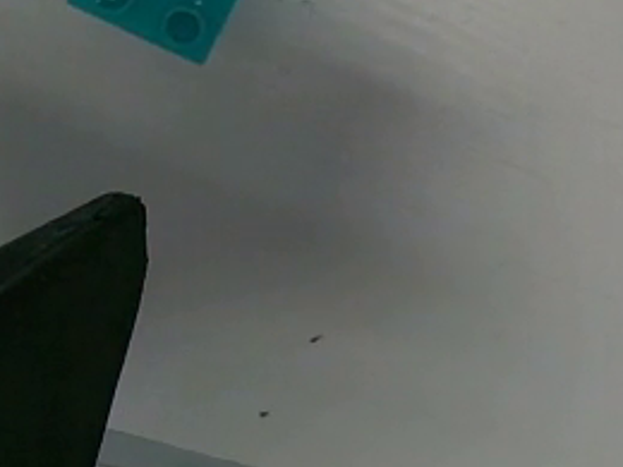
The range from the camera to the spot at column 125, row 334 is 5.9 inches.
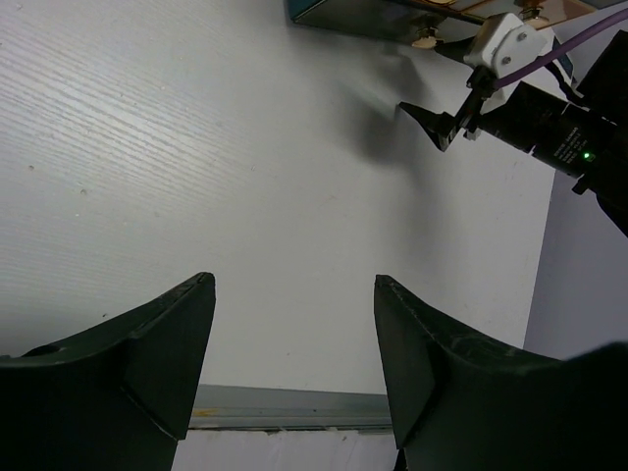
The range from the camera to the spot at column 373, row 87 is 17.6 inches.
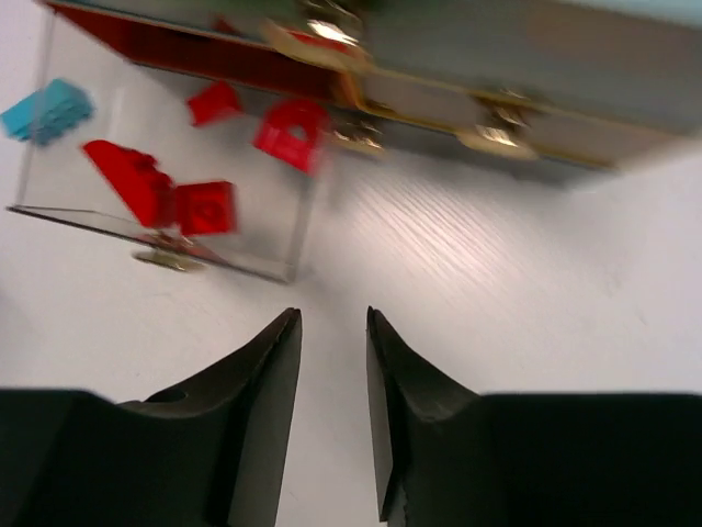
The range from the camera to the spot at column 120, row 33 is 10.1 inches.
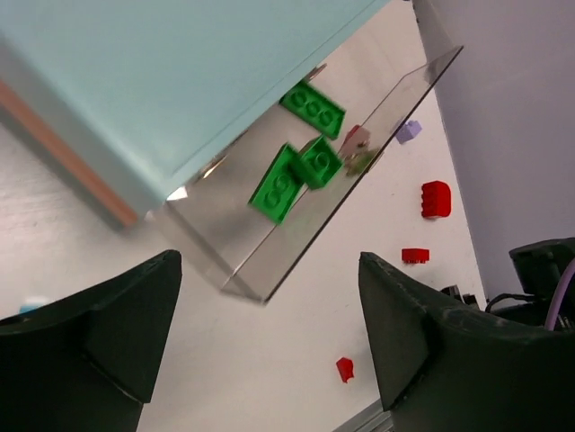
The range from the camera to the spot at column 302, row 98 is 12.4 inches.
